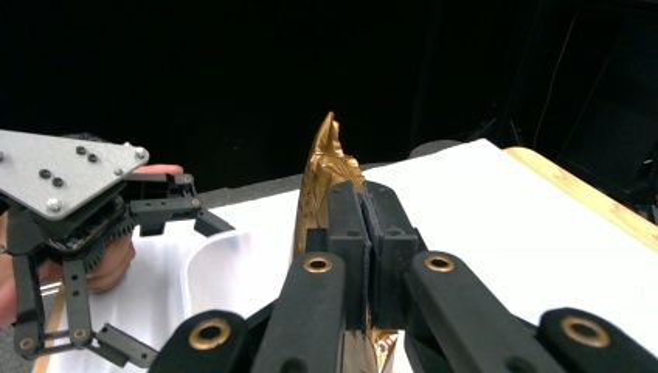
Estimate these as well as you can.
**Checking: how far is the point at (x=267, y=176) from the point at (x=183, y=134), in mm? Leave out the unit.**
325

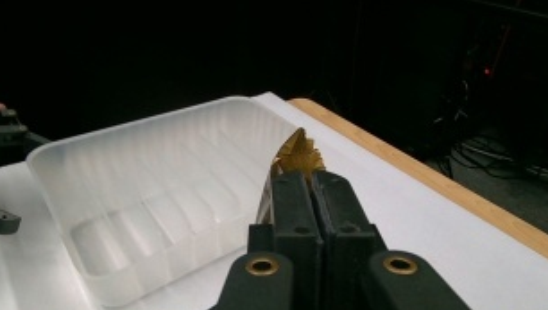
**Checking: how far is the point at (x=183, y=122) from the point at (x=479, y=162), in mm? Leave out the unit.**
1749

